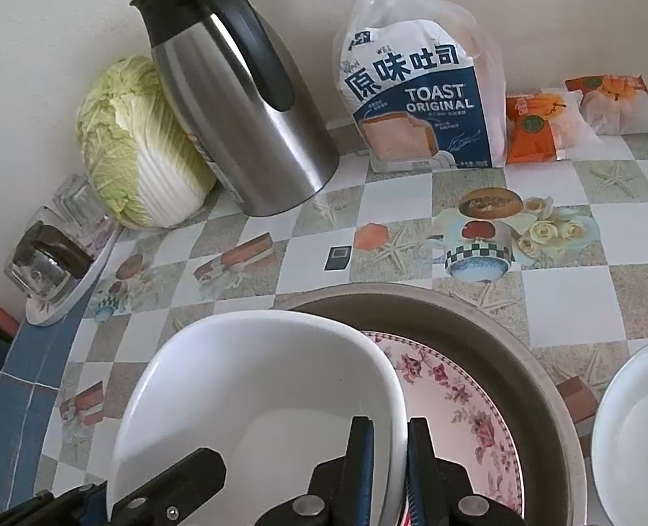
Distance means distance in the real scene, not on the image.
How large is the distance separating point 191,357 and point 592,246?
0.274 metres

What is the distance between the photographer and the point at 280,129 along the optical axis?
1.196 feet

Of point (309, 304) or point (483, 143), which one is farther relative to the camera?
point (483, 143)

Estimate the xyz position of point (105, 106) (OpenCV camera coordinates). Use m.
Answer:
(-0.229, -0.168, 0.346)

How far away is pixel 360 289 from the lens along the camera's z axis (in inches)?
9.04

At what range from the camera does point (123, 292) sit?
0.455m

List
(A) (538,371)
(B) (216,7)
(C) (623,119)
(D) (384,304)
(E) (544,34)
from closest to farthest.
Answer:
(A) (538,371) < (D) (384,304) < (B) (216,7) < (C) (623,119) < (E) (544,34)

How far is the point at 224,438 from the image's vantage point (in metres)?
0.165

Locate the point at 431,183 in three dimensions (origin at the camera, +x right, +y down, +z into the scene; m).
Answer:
(0.096, -0.075, 0.352)

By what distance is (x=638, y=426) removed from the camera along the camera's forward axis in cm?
14.6

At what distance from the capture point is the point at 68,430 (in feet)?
1.173

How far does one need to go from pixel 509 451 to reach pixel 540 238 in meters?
0.183

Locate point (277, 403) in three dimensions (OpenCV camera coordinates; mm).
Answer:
(-22, 62, 170)

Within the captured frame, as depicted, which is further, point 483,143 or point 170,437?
point 483,143

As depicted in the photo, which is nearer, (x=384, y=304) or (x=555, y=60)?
(x=384, y=304)

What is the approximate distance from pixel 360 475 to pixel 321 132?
0.369 m

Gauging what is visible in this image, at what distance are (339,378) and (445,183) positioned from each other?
0.255 metres

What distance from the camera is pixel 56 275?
0.512 metres

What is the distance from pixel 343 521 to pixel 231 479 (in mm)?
111

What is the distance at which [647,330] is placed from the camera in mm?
192

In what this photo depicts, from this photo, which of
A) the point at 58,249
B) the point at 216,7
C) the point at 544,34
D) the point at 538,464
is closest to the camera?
the point at 538,464

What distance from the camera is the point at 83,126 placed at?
0.362 m

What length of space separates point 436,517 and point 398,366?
0.449 ft
